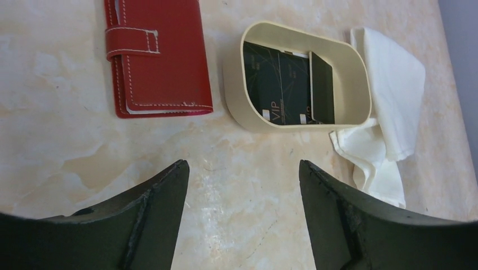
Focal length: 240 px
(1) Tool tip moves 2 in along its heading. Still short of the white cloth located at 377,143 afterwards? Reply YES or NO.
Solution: YES.
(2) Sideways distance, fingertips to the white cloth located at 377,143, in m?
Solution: 0.179 right
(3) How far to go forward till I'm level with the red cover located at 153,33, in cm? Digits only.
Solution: 9.6
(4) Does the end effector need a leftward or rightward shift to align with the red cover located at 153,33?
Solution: left
